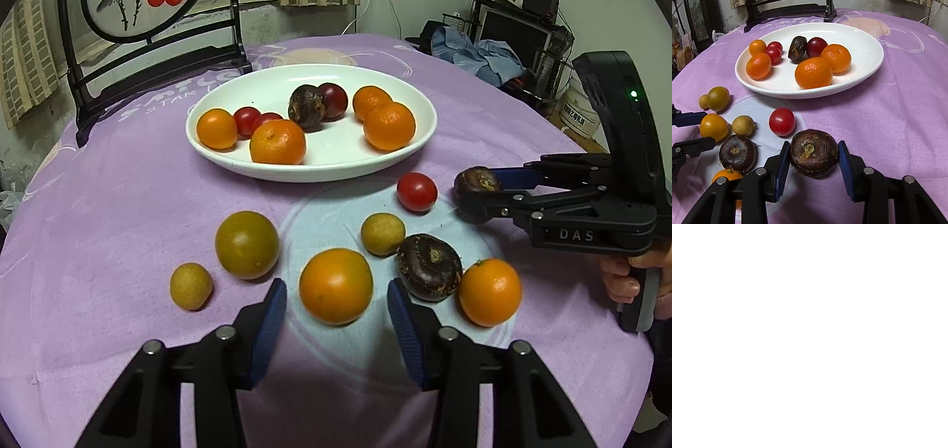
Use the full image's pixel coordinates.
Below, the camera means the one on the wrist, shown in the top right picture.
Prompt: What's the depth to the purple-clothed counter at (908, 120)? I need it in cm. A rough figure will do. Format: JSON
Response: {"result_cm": 13}

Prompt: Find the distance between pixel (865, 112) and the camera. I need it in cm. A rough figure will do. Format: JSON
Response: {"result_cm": 15}

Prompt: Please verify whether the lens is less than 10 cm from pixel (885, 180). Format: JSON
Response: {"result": true}

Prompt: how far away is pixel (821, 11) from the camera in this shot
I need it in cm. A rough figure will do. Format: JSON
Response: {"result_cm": 39}

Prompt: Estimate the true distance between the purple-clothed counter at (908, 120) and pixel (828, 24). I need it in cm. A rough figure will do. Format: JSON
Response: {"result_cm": 27}

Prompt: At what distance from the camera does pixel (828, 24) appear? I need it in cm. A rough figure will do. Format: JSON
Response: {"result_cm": 28}

